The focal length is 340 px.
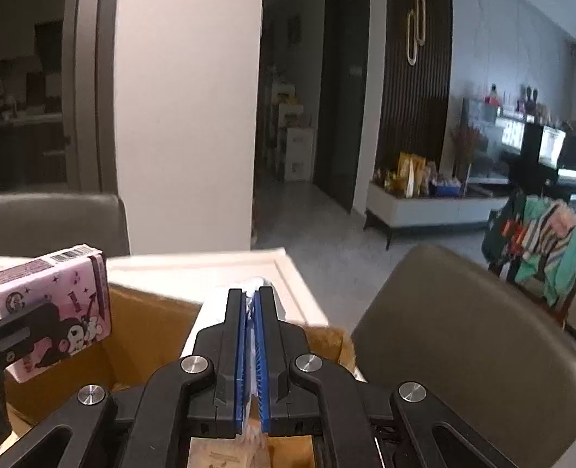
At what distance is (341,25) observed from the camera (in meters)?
2.719

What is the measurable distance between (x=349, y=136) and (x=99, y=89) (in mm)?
2223

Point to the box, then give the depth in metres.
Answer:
(156, 324), 0.260 metres

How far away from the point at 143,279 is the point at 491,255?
1139 mm

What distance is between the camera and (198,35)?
1110 mm

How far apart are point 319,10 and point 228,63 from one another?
8.120ft

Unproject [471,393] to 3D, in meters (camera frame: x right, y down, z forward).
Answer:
(0.216, 0.185, 0.316)

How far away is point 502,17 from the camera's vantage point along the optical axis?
2.223 meters

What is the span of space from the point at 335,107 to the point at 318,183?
81.4 cm

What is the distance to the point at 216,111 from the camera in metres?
1.266

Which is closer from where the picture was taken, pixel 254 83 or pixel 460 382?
pixel 460 382

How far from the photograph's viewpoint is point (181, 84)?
1.177 m

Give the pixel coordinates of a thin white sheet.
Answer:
[251,351]

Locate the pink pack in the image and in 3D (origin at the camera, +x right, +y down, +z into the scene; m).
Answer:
[65,292], at (-0.107, 0.031, 0.137)

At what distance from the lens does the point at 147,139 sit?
4.035 ft

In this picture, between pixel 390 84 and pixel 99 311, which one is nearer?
pixel 99 311

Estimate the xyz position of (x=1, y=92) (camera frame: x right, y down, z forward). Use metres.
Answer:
(-3.056, -1.492, 2.395)

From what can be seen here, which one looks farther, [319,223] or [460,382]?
[319,223]

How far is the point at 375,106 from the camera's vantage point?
2373mm

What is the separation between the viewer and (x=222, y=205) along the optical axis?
1449 mm
